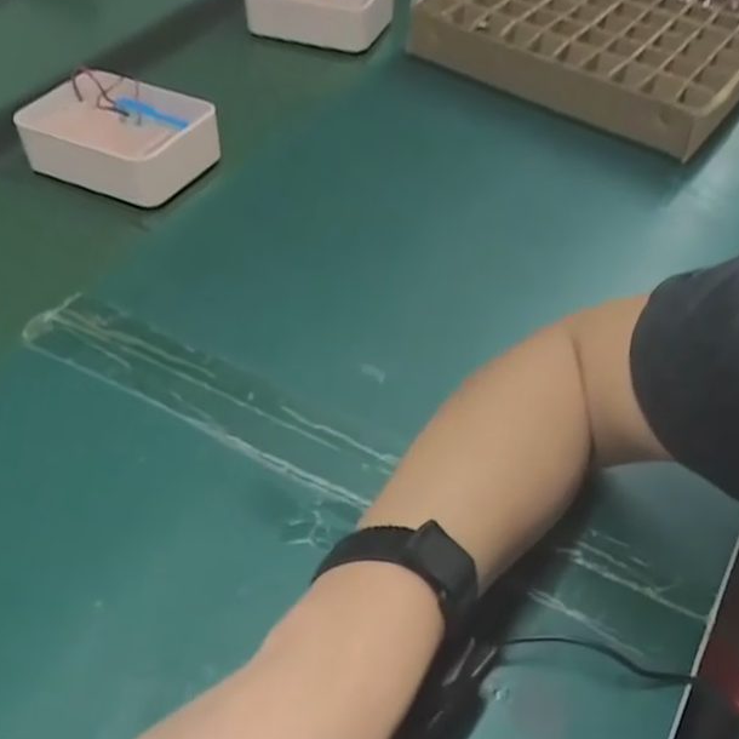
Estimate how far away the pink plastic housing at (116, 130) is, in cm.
66.8
